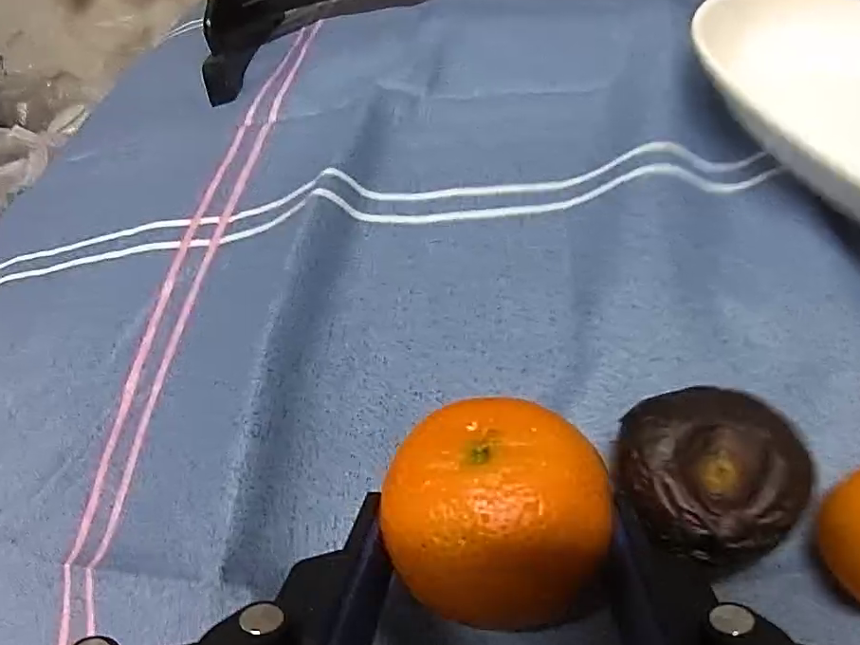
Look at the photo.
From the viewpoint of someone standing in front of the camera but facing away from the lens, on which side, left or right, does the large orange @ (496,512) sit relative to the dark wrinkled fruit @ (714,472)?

left

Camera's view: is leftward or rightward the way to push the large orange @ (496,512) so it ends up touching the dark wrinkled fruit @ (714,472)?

rightward

